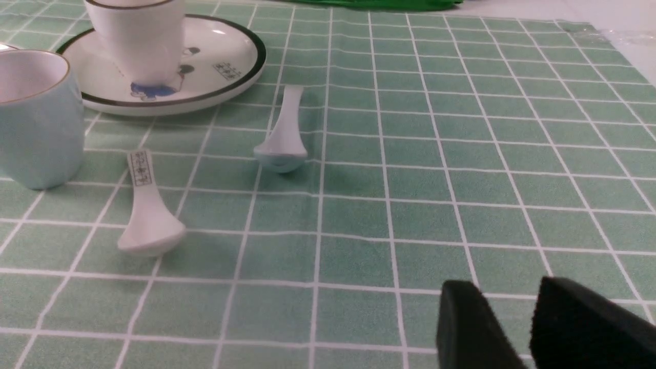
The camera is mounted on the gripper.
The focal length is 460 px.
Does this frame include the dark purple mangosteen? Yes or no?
no
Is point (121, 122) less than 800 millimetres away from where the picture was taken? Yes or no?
yes
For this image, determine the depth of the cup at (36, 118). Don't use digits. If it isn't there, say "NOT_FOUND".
two hundred eighty-four millimetres
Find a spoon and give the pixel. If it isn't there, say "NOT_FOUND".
(282, 134)
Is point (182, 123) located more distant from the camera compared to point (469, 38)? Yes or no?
no
